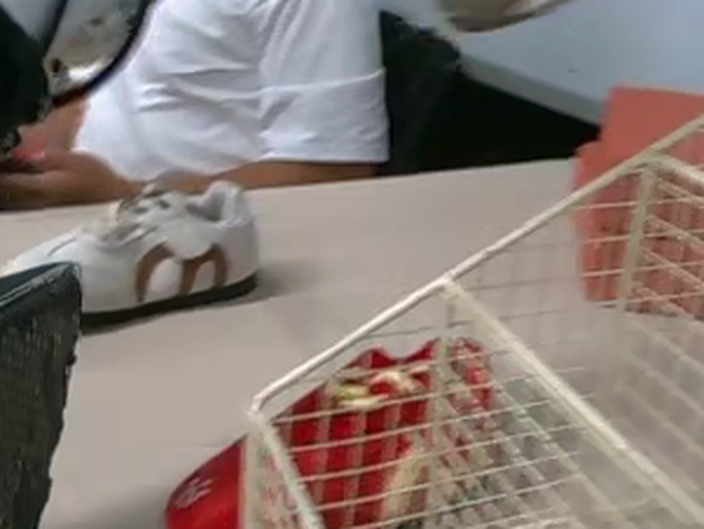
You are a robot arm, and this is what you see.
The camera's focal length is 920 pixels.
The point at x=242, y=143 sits 960 millimetres from the camera.
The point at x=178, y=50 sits 931 millimetres from the camera.
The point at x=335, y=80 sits 916 millimetres from the camera.
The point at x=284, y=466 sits 264 millimetres from the camera.
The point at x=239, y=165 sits 954 millimetres from the camera.
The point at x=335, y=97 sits 911 millimetres from the camera.
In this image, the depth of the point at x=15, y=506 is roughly 83 millimetres.
